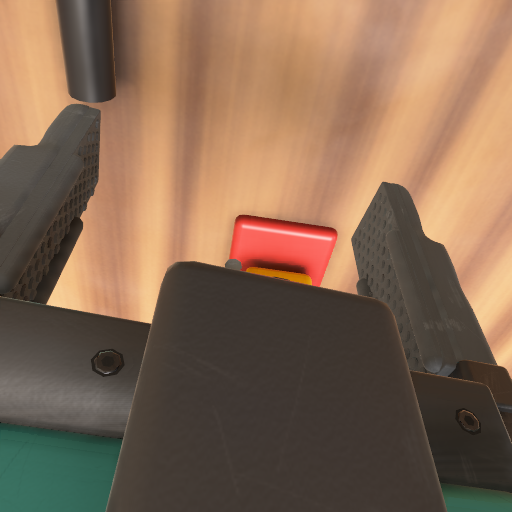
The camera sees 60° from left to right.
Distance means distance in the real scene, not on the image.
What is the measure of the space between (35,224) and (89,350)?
4.3 cm

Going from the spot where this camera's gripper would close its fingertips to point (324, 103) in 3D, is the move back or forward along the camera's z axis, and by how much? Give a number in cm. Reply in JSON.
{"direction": "forward", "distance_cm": 5.0}

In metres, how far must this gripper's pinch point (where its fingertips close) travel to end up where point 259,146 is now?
0.072

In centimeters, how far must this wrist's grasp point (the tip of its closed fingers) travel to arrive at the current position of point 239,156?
7.4

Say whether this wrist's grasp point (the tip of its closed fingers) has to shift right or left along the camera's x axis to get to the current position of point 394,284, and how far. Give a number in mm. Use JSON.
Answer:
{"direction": "right", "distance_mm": 46}

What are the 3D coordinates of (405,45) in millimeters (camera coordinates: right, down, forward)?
(63, -89, 187)

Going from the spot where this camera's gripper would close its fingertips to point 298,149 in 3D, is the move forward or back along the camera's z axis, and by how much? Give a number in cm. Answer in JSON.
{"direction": "forward", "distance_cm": 6.6}

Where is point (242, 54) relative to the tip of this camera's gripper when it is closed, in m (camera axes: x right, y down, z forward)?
(0.000, -0.061, 0.037)

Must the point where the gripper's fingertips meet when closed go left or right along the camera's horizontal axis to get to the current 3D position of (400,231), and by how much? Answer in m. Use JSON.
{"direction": "right", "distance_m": 0.049}

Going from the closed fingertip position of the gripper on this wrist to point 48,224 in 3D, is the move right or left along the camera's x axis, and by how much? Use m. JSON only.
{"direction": "left", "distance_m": 0.041}

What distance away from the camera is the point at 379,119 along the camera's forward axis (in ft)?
0.689

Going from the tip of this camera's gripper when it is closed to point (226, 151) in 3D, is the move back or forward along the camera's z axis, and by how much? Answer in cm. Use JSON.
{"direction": "forward", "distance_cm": 6.9}

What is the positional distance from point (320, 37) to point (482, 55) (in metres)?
0.069

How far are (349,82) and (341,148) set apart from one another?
0.033 meters

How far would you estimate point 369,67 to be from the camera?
0.194 metres

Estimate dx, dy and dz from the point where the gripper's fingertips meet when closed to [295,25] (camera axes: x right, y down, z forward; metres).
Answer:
(0.022, -0.069, 0.028)

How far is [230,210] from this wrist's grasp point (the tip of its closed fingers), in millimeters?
94

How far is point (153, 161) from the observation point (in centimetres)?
23.0

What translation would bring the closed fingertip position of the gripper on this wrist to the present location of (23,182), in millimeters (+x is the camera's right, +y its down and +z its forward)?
(-49, 9, -52)

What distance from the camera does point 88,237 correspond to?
0.268m
